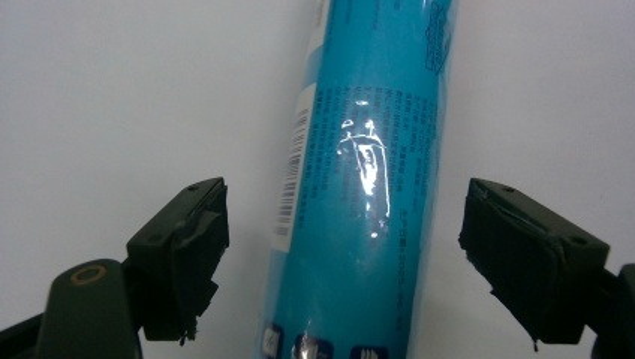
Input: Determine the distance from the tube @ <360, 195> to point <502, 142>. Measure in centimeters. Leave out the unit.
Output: 9.9
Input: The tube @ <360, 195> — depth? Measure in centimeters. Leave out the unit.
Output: 10.1
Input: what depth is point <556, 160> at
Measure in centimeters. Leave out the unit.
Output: 15.6
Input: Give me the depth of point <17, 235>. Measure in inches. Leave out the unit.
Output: 6.6
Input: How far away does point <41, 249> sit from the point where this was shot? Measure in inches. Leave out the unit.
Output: 6.5
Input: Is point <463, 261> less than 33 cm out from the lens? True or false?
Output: true
